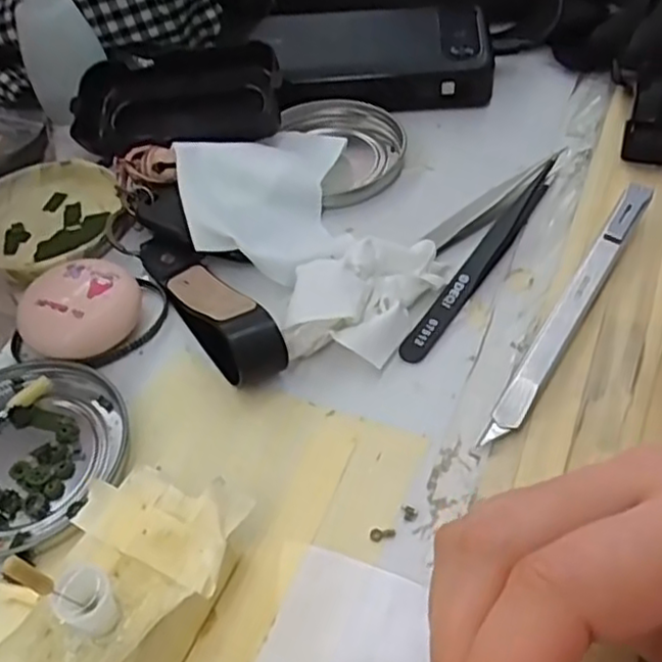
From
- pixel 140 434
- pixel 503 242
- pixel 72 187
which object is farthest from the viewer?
pixel 72 187

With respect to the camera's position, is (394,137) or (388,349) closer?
(388,349)

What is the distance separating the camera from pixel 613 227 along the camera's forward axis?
11.32 inches

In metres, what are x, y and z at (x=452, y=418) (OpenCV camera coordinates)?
(0.044, 0.032, 0.256)

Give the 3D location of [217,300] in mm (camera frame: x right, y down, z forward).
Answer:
(-45, -12, 280)

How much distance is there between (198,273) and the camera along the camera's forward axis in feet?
1.008

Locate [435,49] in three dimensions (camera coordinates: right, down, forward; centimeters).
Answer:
(5.6, -15.1, 37.7)

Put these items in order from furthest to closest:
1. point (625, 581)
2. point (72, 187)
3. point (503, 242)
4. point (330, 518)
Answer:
point (72, 187), point (503, 242), point (330, 518), point (625, 581)

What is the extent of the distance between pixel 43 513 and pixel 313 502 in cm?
9.5

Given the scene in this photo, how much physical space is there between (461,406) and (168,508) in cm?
11.2

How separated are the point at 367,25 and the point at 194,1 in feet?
0.328

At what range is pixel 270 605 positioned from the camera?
217mm

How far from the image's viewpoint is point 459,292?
0.289 m

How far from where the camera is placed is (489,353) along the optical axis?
10.81 inches

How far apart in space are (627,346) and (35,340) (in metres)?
0.230

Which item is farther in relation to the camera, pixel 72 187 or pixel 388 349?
pixel 72 187

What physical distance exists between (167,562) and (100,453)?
0.253 ft

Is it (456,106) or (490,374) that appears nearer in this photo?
(490,374)

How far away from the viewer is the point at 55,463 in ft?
0.836

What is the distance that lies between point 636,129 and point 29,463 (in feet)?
0.960

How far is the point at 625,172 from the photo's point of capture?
328 mm

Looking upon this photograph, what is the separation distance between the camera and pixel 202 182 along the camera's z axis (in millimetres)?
327

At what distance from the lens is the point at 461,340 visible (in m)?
0.277
